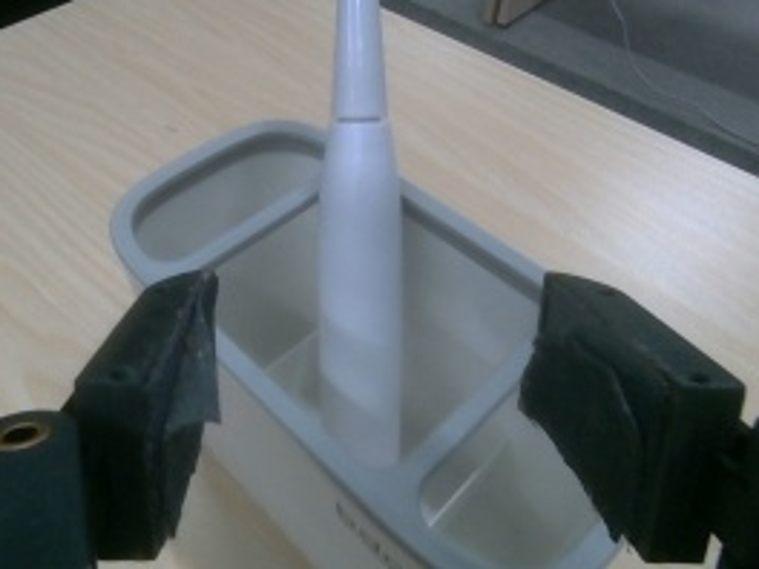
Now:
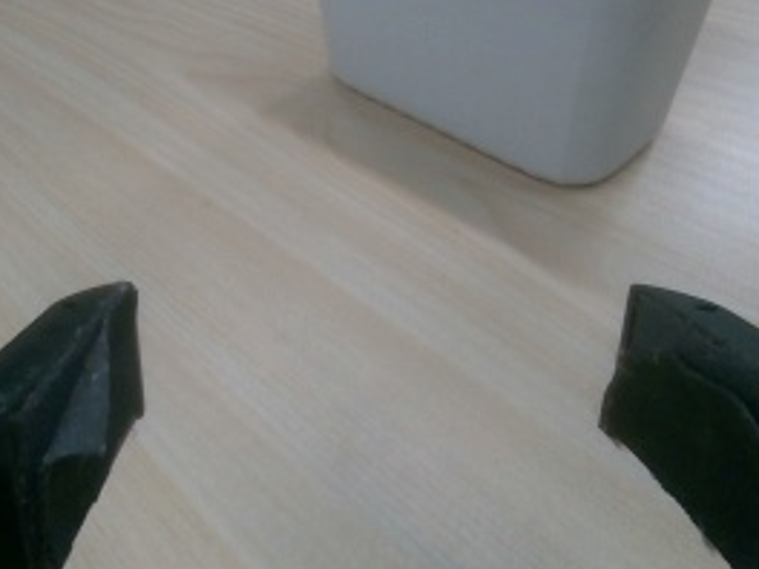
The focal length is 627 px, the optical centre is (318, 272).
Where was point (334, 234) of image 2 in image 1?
out of view
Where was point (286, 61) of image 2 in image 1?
hidden
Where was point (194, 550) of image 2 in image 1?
out of view
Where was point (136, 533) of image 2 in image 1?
out of view
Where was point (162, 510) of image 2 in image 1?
out of view
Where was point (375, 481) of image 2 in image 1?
out of view
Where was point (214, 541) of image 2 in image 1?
out of view
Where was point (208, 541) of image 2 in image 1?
out of view
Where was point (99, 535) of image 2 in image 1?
out of view
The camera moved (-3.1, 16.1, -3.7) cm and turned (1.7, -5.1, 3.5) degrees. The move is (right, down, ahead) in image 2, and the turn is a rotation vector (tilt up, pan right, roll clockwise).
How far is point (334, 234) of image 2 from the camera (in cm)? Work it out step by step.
In image 1: out of view, so can't triangulate
Depth by eye ≈ 23.1 cm
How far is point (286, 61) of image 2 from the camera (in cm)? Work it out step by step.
In image 1: hidden, so can't triangulate
Depth by eye ≈ 31.2 cm
